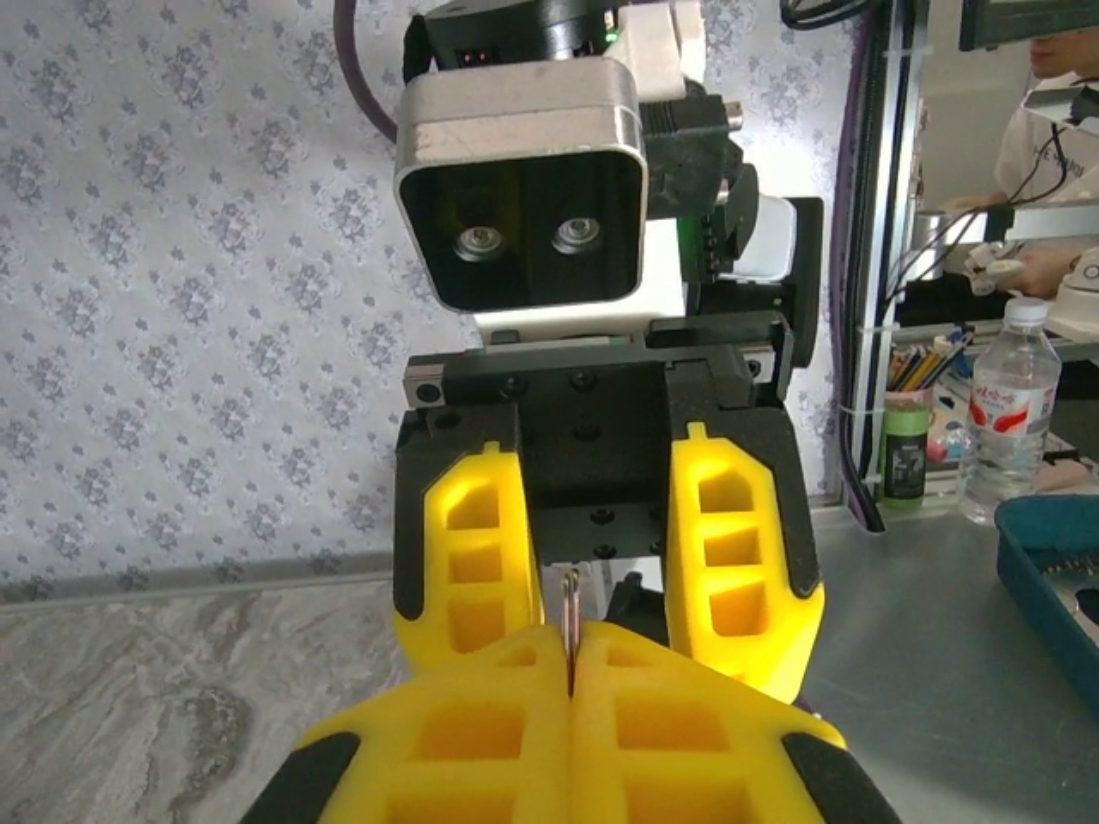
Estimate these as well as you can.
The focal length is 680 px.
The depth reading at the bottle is 61.3cm.
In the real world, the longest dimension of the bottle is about 22.3cm.
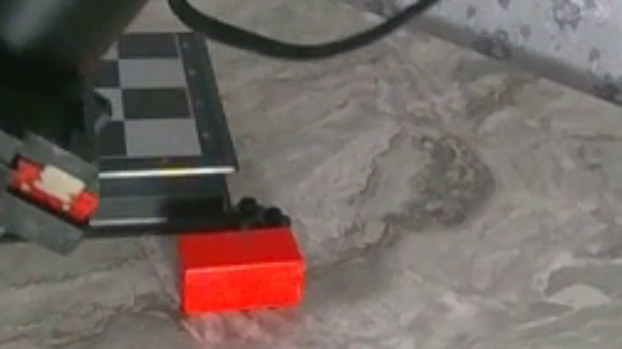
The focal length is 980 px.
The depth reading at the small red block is 47.9cm.
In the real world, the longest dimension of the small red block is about 6.1cm.
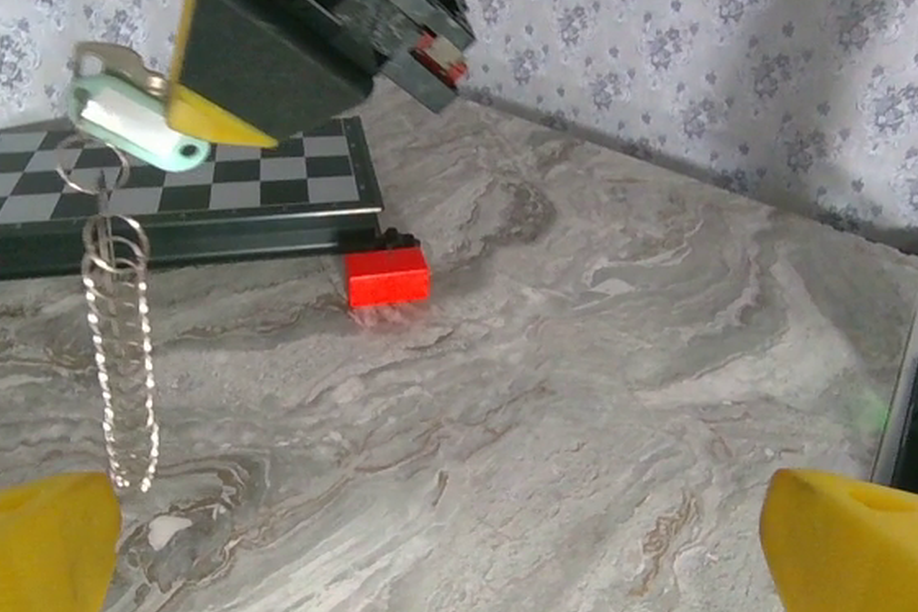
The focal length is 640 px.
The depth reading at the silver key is 19.2cm.
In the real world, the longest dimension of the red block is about 6.2cm.
